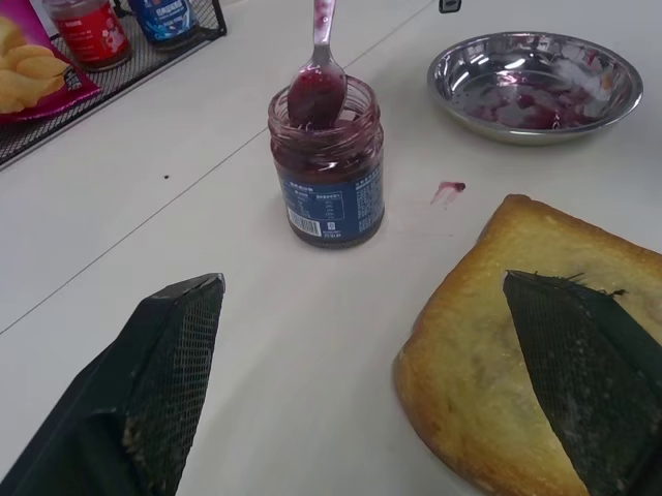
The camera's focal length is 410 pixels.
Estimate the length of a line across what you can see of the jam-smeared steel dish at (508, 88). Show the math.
Physical size ≈ 13.7 cm
Edge pixels: (429, 88), (642, 88)
Size in pixels = 642 - 429 = 213 px
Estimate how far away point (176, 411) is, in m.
0.071
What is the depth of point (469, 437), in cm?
15.0
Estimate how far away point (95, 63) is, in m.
0.415
